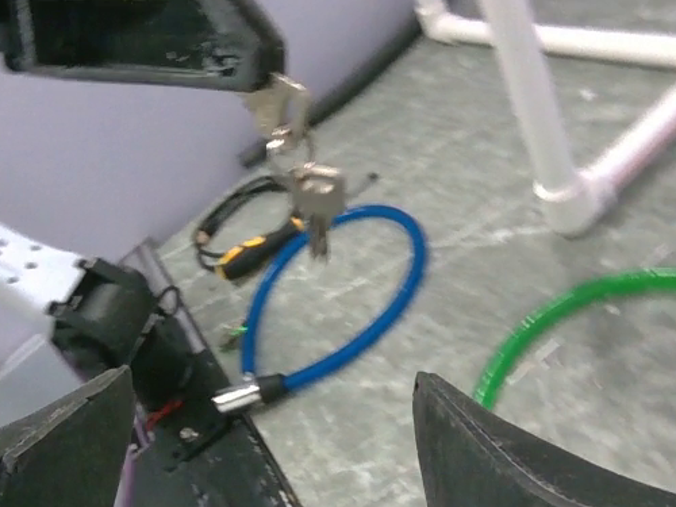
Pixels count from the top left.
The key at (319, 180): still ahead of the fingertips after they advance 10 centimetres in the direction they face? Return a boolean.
false
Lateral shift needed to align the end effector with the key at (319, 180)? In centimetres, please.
right 1.3 centimetres
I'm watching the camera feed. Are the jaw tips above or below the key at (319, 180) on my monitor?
below
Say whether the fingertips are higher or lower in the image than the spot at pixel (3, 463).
higher
